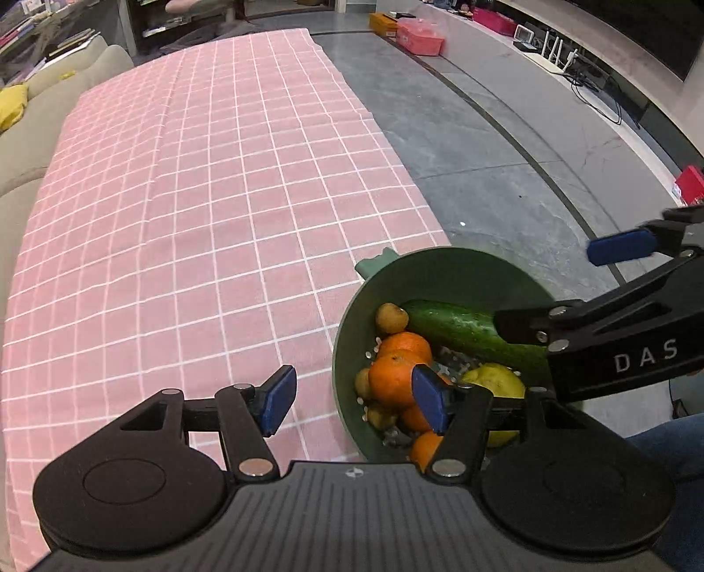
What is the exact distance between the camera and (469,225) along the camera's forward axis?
0.907 metres

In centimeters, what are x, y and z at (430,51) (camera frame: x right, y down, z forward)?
(44.7, -143.6, 151.6)

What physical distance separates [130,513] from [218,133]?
0.507 meters

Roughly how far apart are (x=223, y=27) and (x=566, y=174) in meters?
2.169

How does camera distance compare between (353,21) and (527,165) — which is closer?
(527,165)

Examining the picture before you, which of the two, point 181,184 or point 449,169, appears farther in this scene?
point 449,169

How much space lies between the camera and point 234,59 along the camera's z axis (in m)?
0.573

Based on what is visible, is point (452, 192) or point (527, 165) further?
point (527, 165)

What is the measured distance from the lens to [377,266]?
0.772ft

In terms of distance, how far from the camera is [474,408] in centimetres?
8.6

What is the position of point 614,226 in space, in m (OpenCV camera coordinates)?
(1.050, -0.271, 0.996)

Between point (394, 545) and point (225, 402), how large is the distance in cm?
6.8

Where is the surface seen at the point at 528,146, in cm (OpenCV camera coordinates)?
(74.5, -63.2, 116.1)

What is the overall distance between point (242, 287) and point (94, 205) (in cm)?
29.2

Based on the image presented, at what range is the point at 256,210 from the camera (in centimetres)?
35.6

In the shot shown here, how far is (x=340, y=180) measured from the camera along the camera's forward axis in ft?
1.272

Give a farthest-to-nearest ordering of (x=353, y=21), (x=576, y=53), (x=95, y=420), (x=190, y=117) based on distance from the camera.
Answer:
(x=353, y=21) > (x=576, y=53) > (x=190, y=117) > (x=95, y=420)

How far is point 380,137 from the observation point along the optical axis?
438 mm

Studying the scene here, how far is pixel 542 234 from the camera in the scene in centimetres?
92.1

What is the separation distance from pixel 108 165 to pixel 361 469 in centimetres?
57.1

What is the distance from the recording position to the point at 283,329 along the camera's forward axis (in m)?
0.294

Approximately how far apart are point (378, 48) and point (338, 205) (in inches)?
71.00

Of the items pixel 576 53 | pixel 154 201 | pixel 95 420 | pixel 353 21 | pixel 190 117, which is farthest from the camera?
pixel 353 21
